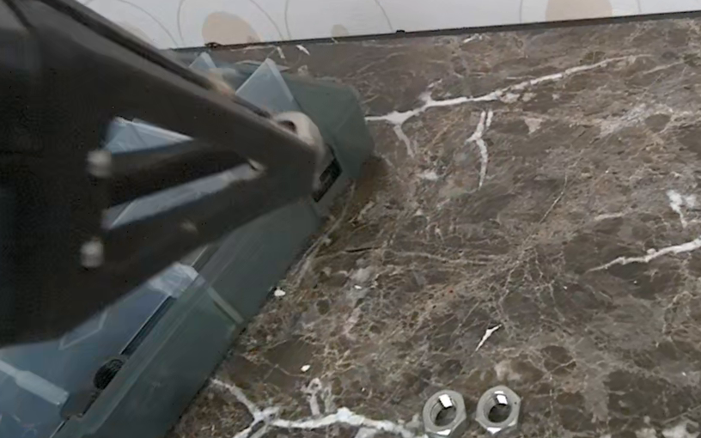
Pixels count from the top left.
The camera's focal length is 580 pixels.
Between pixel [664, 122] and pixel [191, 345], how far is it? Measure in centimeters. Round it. approximately 31cm
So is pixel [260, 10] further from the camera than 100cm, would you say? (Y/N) N
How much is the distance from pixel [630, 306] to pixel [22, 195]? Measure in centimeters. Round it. approximately 25cm
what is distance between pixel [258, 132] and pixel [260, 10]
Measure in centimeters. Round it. approximately 46cm
